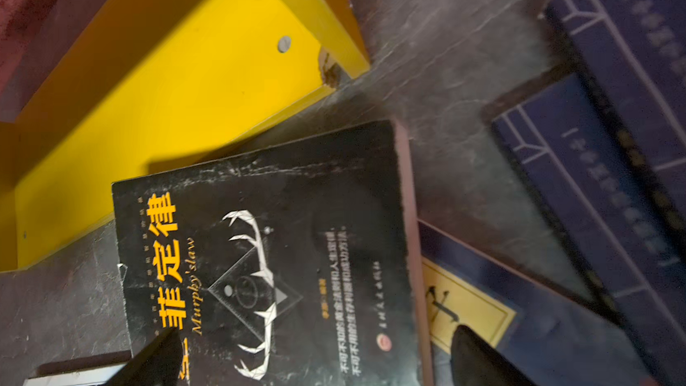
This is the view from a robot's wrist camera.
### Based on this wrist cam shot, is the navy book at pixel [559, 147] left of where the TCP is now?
no

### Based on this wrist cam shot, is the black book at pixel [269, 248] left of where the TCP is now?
yes

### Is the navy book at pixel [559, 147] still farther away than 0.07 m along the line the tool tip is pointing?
no

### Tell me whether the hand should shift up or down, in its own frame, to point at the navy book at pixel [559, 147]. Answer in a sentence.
To aim directly at the navy book at pixel [559, 147], the end effector must shift, in its own frame, up.

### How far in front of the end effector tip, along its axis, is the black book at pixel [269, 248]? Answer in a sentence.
Projected onto the approach axis, the distance from the fingertips to the black book at pixel [269, 248] comes to 58 mm.

